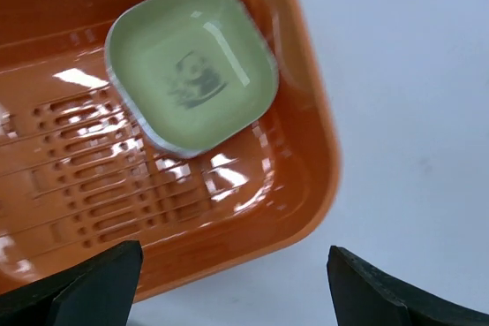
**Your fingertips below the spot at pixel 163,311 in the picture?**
no

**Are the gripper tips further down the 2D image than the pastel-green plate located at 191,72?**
yes

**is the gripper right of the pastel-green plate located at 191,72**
yes

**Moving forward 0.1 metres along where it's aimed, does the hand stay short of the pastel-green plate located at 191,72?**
yes

